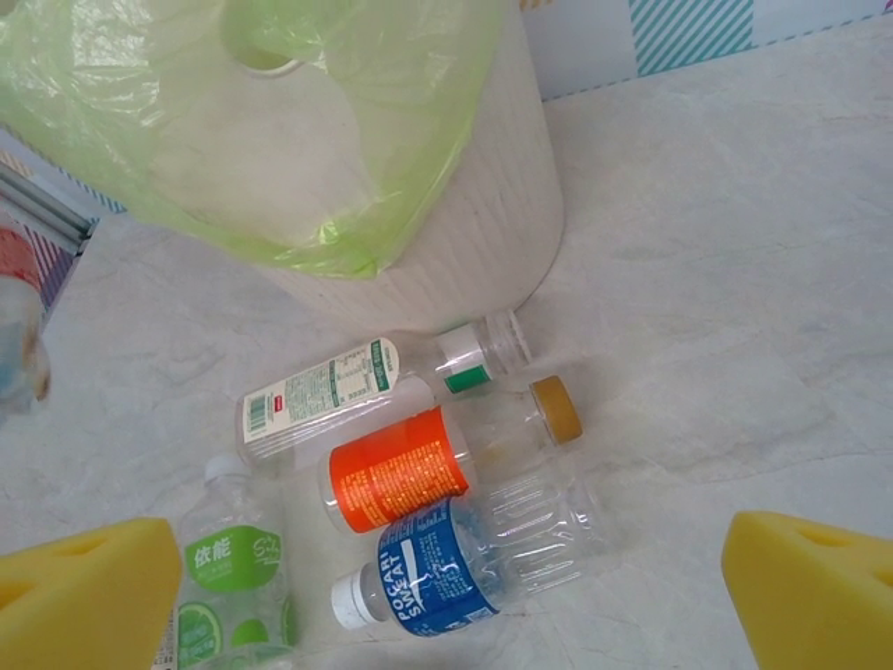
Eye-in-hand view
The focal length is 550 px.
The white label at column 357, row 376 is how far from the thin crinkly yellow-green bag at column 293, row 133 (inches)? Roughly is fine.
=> About 7 in
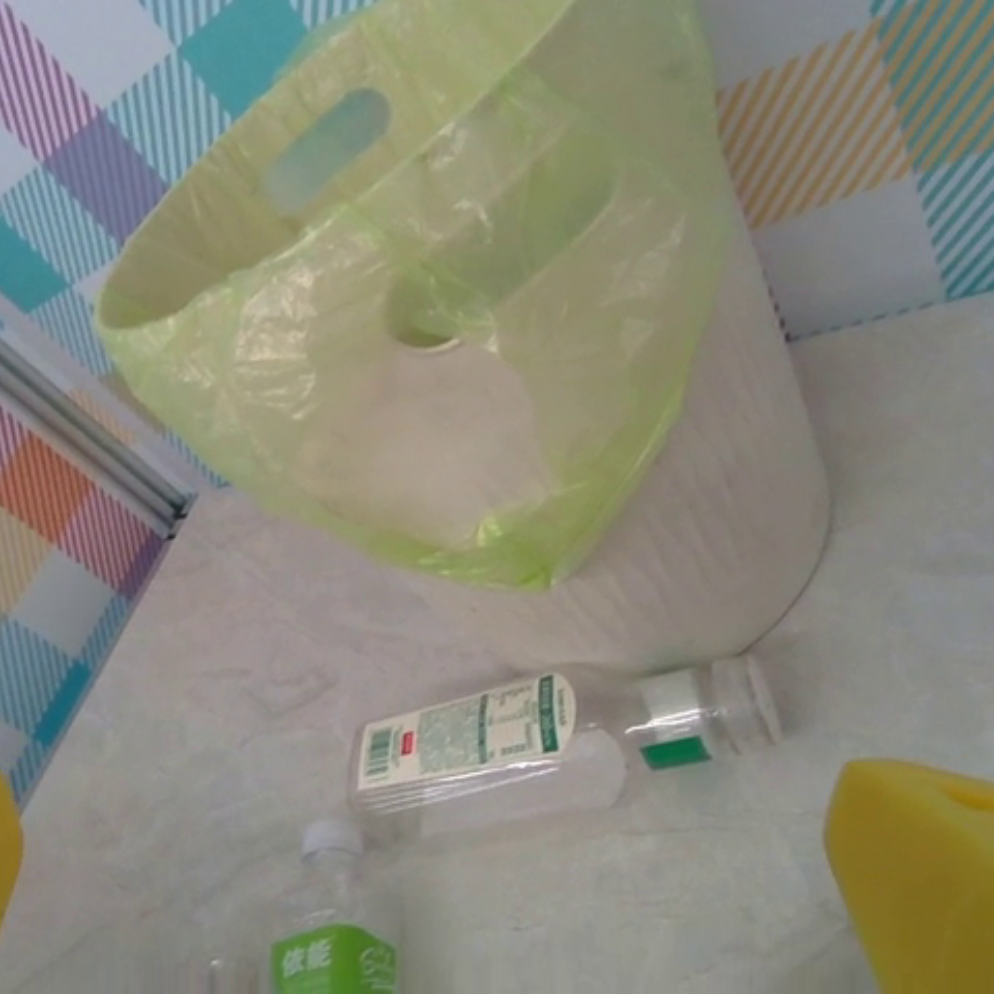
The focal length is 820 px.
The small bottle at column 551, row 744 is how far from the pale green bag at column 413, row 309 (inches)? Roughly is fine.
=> About 8 in
